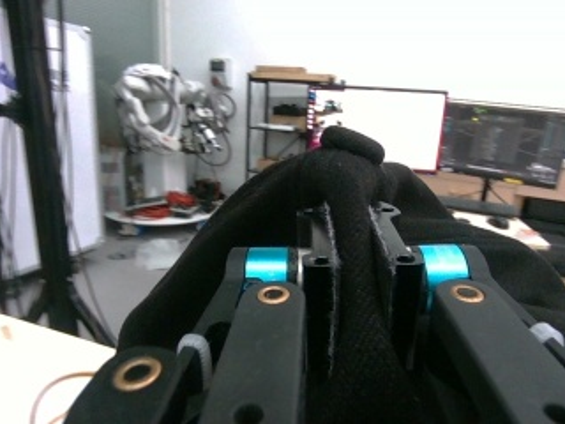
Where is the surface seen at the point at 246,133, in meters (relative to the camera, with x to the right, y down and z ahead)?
(-0.312, -0.694, 3.417)

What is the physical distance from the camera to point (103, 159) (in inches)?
115.64

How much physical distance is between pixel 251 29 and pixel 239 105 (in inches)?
24.49

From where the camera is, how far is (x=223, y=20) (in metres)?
3.247

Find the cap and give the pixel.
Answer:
(355,177)

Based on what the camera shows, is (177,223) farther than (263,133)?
No

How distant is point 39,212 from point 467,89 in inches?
103.81

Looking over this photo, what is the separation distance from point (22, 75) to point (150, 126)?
166.5cm

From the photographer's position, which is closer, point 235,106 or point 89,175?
point 89,175

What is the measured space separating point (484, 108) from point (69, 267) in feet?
5.899

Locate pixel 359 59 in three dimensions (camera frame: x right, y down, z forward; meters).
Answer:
(0.592, -1.169, 2.899)

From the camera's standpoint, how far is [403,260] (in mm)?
80

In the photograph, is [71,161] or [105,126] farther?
[105,126]

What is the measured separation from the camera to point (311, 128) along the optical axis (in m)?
1.793

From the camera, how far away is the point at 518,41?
8.069ft

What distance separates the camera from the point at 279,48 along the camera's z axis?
122.98 inches

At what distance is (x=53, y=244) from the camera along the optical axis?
56.31 inches

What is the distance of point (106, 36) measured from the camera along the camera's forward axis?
110.99 inches
